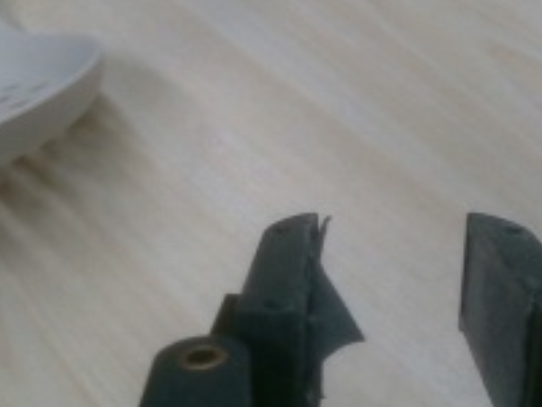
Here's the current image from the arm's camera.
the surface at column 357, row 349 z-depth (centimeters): 17.3
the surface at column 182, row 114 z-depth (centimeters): 22.0
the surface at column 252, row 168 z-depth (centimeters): 20.6
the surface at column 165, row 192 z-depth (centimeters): 20.6
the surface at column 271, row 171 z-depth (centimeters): 20.4
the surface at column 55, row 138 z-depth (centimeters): 22.2
